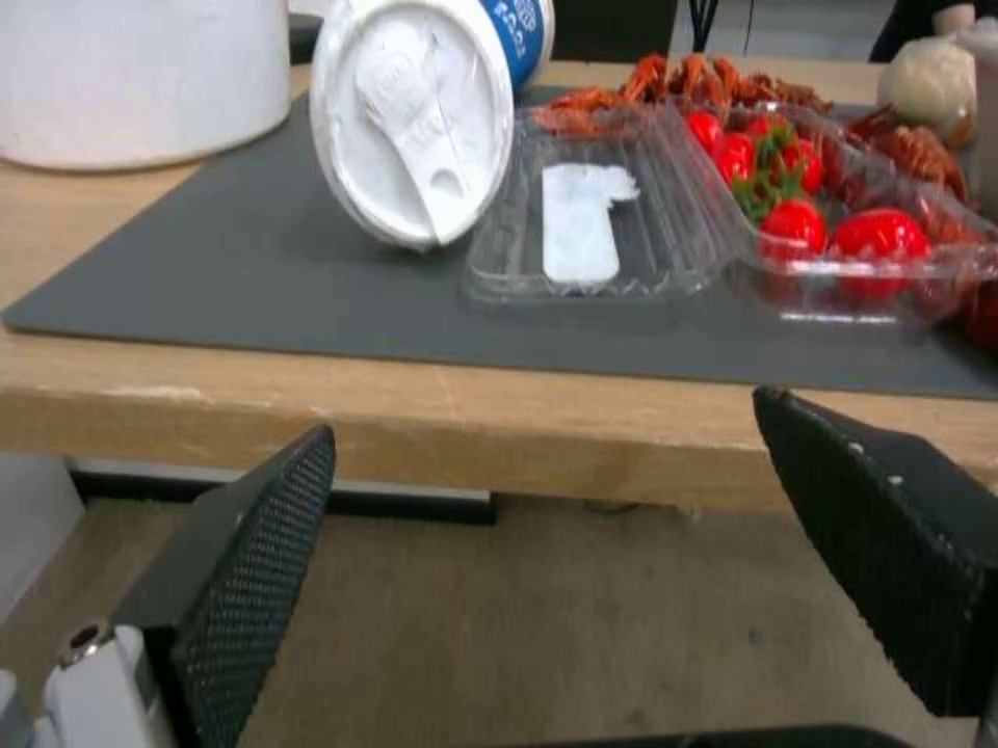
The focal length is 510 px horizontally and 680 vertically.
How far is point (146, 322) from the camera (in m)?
0.20
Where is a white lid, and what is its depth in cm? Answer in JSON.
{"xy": [411, 76], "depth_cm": 20.2}
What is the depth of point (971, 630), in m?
0.07
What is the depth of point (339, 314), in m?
0.20
